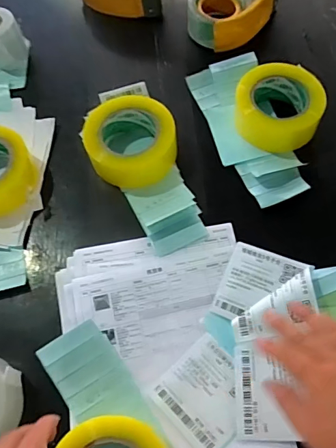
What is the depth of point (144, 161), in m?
0.546
